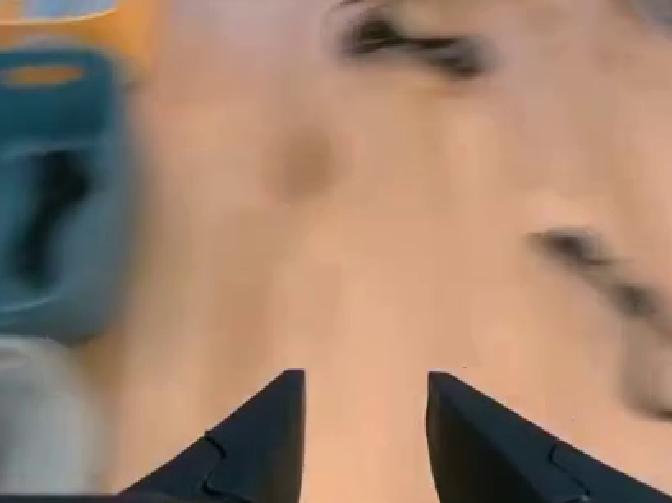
<question>Camera stays still; the teal bin at (10, 268) moves. Right or left to be horizontally centred?</question>
<answer>right</answer>
<question>Judging by the photo, are the gripper fingertips left of the yellow bin at (117, 30) or right of it?</question>
<answer>right</answer>
<question>In this photo, which way must the teal bin at (10, 268) travel vertically to reach the yellow bin at (117, 30): up or down?</question>
<answer>up</answer>
